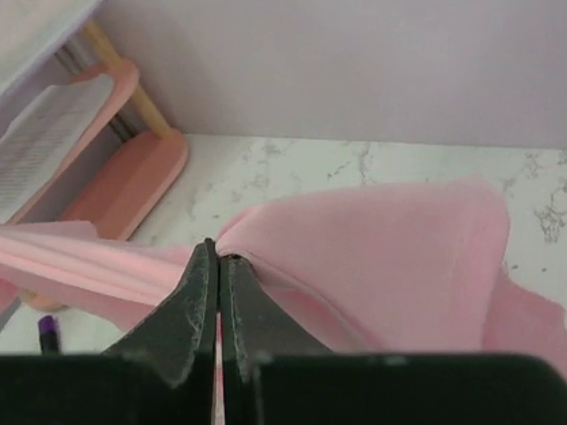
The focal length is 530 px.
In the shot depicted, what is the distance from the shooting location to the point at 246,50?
743 mm

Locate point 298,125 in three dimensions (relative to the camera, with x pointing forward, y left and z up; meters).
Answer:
(0.831, -0.022, 0.137)

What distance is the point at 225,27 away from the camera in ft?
2.370

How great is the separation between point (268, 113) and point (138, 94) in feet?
0.762

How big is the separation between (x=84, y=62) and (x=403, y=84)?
1.876 feet

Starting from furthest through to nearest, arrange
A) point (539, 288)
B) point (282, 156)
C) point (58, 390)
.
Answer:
point (282, 156) → point (539, 288) → point (58, 390)

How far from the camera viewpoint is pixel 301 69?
732 mm

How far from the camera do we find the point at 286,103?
80.1 cm

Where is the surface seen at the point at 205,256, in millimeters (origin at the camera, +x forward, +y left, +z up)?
(133, 20, -11)

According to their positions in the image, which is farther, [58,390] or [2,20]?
[2,20]

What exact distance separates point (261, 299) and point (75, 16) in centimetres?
66.4

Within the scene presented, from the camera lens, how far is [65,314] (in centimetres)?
80.3

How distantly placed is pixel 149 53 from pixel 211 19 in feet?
0.543

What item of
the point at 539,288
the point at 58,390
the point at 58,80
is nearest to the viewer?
the point at 58,390

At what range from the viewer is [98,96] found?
783 millimetres

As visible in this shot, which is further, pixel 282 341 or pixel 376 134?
pixel 376 134

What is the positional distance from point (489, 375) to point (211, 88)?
84.7 centimetres

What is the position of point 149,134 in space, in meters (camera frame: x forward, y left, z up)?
(0.983, 0.255, 0.148)

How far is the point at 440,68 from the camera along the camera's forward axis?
2.095ft

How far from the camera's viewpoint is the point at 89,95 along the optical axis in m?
0.798

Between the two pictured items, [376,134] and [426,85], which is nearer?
[426,85]

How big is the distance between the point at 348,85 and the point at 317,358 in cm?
71.3

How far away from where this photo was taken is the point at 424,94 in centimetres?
68.0
